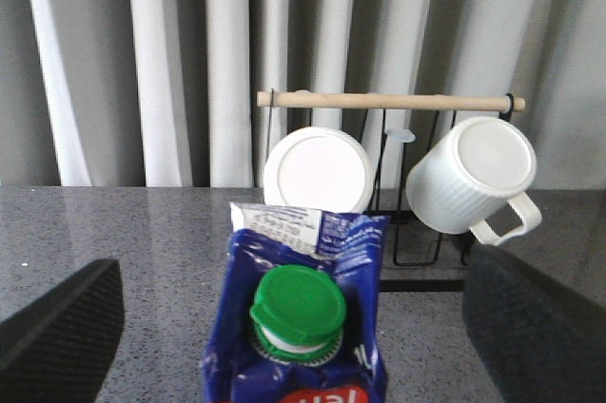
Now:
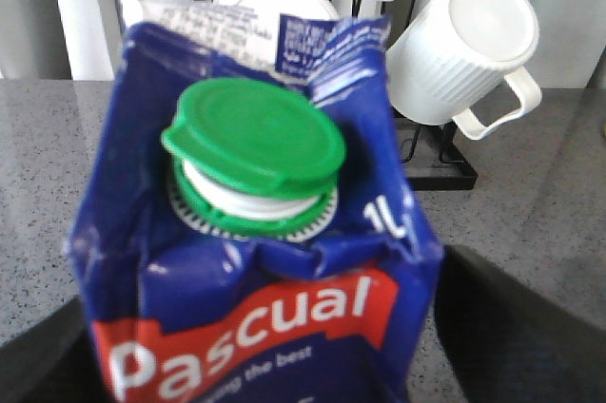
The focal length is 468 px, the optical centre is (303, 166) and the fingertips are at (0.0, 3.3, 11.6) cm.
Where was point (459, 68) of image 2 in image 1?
[469, 194]
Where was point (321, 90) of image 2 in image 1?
[342, 265]
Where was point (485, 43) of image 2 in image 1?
[490, 174]
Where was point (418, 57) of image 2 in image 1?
[435, 182]
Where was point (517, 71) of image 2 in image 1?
[518, 196]
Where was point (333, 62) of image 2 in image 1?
[350, 247]
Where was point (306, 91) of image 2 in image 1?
[333, 264]
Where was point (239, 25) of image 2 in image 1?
[296, 221]
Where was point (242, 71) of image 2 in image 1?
[295, 255]
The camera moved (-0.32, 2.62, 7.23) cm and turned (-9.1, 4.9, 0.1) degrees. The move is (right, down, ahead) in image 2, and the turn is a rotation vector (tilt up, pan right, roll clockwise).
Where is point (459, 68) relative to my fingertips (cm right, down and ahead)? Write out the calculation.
Same point in image 1: (469, 194)
Lens distortion: small
Corrected for the turn = (469, 194) rotated by (9.1, -4.9, -0.1) degrees = (426, 119)
Shift in y = 119 − 68 = 51 px
Pixels from centre = 119 − 166 = -47 px
Depth = (focal length × move down − pixels from centre × move ahead) / shift = (468 × 2.62 − (-47) × 7.23) / 51 = (1226.16 − (-339.81)) / 51 = 1565.97 / 51 = 30.7 cm
Right of the camera = (x − centre x) × depth / focal length = (459 − 303) × 30.7 / 468 = 10.2 cm
Down from the camera = (y − centre y) × depth / focal length = (68 − 166) × 30.7 / 468 = -6.4 cm
From the fingertips = (right, down, depth) − fingertips = (10.2, -6.4, 30.7) − (0.0, 3.3, 11.6) = (10.2, -9.7, 19.1) cm
If I closed now, would that point be between the fingertips? no
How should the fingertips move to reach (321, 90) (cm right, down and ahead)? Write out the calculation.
Same point in image 1: (342, 265)
Lens distortion: small
Corrected for the turn = (342, 265) rotated by (9.1, -4.9, -0.1) degrees = (302, 189)
Shift in y = 189 − 90 = 99 px
Pixels from centre = 189 − 166 = 23 px
Depth = (focal length × move down − pixels from centre × move ahead) / shift = (468 × 2.62 − 23 × 7.23) / 99 = (1226.16 − 166.29) / 99 = 1059.87 / 99 = 10.7 cm
Right of the camera = (x − centre x) × depth / focal length = (321 − 303) × 10.7 / 468 = 0.4 cm
Down from the camera = (y − centre y) × depth / focal length = (90 − 166) × 10.7 / 468 = -1.7 cm
From the fingertips = (right, down, depth) − fingertips = (0.4, -1.7, 10.7) − (0.0, 3.3, 11.6) = (0.4, -5.0, -0.9) cm
If I closed now, would that point be between the fingertips? no
